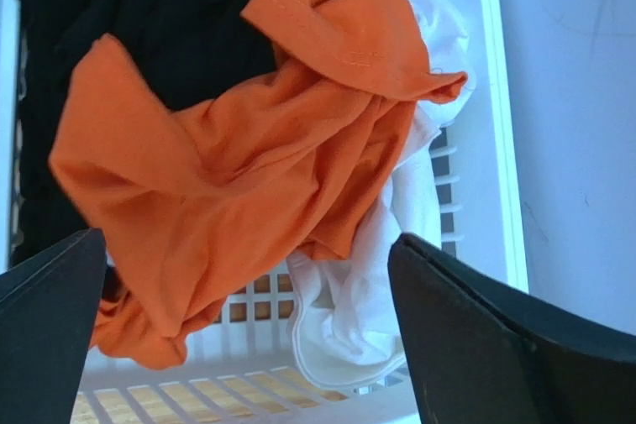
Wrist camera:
Query: Straight-line distance, gripper fingertips to the white basket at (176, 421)? Round it.
Result: Roughly 17 cm.
Query: How far past the fingertips, in the pointing direction, is the cloth at (236, 180)? Round it.
Result: 7 cm in the pointing direction.
Query: If the jaws kept going straight ahead, would they pass within 4.2 cm of the cloth at (236, 180)? Return a boolean.
Result: False
